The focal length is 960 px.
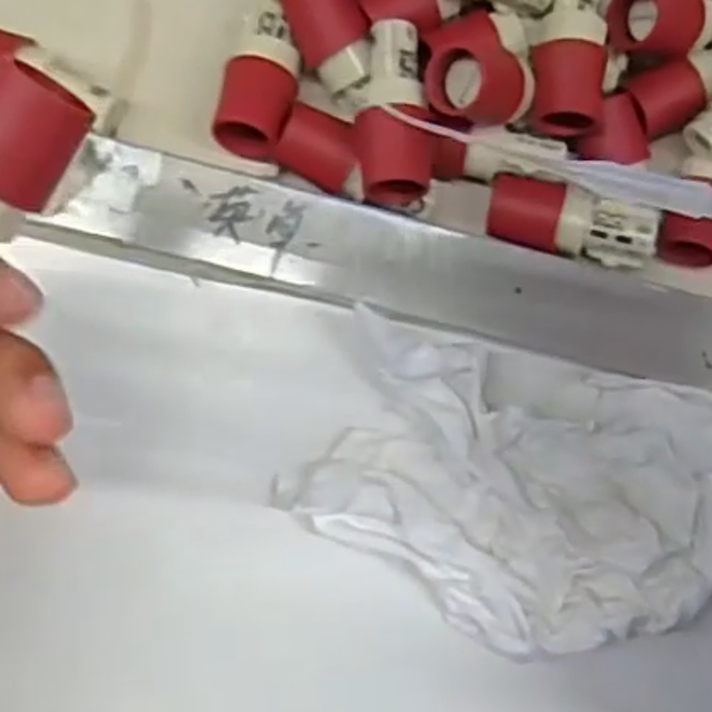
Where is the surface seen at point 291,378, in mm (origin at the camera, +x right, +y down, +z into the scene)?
(-21, 7, 318)

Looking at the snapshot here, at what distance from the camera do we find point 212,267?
291mm

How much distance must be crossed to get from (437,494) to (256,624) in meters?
0.072

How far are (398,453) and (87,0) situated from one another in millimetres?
177

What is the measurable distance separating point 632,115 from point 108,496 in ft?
0.676

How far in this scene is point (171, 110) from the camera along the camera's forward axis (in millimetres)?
308

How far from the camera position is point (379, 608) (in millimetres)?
319

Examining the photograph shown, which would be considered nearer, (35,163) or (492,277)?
(35,163)

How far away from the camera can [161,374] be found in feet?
1.037

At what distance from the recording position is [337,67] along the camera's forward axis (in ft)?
0.960

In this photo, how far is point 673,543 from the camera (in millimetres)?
299

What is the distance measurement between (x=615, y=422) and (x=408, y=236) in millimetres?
88

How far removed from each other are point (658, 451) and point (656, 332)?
0.038 m

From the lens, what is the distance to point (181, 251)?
290 mm

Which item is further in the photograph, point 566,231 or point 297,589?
point 297,589

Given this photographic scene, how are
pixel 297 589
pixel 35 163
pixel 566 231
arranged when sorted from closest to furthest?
pixel 35 163
pixel 566 231
pixel 297 589

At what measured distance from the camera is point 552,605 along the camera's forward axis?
30.5cm

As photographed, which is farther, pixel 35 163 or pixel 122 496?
pixel 122 496

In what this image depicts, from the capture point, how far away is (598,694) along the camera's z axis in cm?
31.6

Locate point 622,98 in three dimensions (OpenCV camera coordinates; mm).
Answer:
(84, -81, 294)

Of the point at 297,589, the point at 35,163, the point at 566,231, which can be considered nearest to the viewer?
the point at 35,163

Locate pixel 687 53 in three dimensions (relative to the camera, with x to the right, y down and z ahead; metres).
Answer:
(0.105, -0.096, 0.295)
